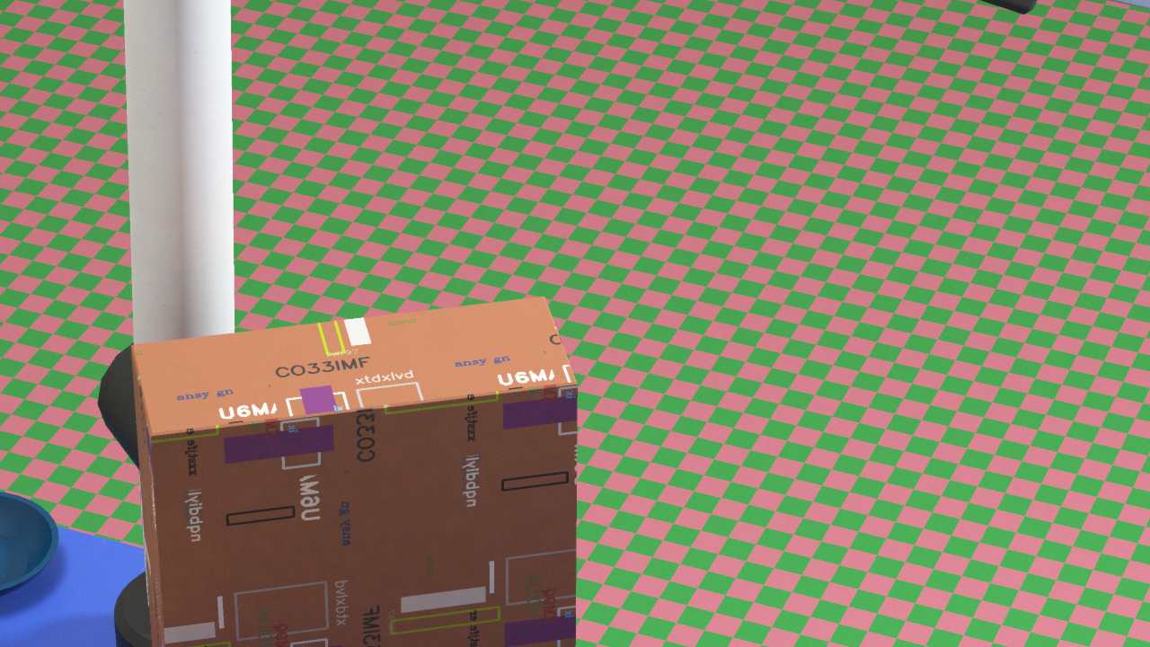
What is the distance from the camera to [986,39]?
11.550ft

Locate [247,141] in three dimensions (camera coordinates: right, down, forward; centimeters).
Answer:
(-27.8, -15.5, 337.4)

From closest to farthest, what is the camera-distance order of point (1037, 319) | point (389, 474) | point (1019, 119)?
point (389, 474)
point (1037, 319)
point (1019, 119)

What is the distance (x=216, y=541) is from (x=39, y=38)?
201.7 cm

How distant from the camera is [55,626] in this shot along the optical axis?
1762 millimetres

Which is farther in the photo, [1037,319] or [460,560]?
[1037,319]

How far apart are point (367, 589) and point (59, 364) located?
1.553 m

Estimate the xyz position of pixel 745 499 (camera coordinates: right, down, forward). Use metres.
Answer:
(0.127, 0.131, 2.963)

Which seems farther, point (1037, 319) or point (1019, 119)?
point (1019, 119)

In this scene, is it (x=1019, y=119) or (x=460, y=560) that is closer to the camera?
(x=460, y=560)

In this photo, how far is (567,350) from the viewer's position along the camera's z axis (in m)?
3.122

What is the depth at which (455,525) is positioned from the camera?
1.575 meters

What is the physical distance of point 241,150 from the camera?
3.362 metres

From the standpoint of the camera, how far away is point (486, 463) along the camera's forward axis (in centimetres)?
156.1

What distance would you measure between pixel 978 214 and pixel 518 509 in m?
1.754

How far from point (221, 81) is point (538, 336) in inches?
6.32

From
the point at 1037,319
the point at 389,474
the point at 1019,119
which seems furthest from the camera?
the point at 1019,119

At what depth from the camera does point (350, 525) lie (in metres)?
1.564

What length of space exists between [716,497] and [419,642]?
1371 millimetres

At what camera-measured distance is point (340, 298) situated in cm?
317.9

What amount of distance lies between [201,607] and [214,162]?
0.177 metres

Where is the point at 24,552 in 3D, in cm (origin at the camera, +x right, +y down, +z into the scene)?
(-25.0, 10.4, 179.9)

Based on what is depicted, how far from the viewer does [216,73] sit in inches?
61.31
